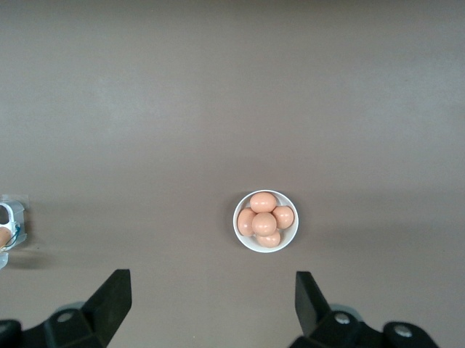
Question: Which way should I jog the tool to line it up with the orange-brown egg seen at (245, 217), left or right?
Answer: Right.

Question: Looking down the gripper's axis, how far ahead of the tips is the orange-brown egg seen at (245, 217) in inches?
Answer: 14.1 in.

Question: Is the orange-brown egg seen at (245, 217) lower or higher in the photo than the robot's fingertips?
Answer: Higher.

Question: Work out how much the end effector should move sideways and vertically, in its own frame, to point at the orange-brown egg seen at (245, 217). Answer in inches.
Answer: Right by 1.4 in, down by 2.4 in.

